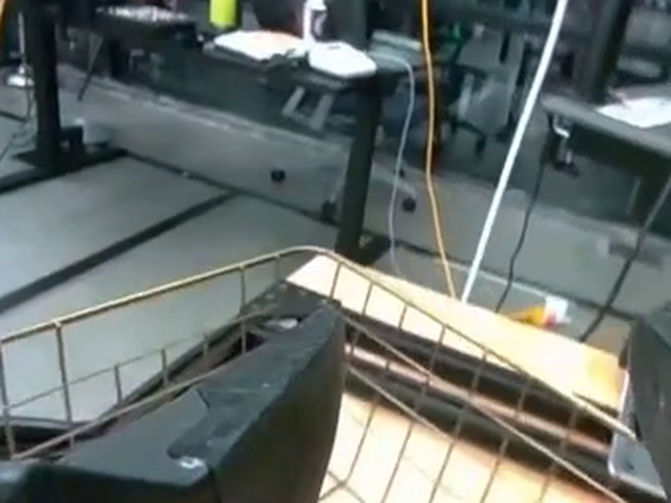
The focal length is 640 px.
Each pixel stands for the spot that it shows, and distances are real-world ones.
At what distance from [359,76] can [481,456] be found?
1.409 metres

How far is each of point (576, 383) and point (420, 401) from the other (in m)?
0.136

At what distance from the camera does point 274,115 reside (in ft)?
10.911

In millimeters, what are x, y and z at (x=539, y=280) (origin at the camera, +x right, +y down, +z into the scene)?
(765, 108, 2328)

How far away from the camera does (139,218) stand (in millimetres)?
2461

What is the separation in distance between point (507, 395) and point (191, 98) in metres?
3.312

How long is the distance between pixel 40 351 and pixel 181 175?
1.194 meters

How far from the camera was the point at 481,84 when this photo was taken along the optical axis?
10.040 ft

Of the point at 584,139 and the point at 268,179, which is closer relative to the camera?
the point at 584,139

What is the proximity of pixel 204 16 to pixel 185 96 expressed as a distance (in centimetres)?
151.0

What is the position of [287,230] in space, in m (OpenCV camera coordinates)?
(-0.166, -0.079, 2.434)

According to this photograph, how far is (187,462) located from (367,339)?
45.6 centimetres

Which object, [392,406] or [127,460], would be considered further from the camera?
[392,406]

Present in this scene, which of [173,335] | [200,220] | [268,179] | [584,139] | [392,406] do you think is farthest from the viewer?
[268,179]

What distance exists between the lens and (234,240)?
2347 millimetres

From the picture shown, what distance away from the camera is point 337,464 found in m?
0.418

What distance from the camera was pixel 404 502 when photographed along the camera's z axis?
15.51 inches

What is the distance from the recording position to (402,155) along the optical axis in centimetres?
274.3

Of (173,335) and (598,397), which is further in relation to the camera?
(173,335)

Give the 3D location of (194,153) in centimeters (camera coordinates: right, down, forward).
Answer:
(-61.8, -44.5, 300.4)

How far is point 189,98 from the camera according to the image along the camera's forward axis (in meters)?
3.530

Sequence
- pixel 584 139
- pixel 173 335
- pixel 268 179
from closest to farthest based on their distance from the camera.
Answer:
pixel 584 139, pixel 173 335, pixel 268 179

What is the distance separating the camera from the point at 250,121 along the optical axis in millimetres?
3411
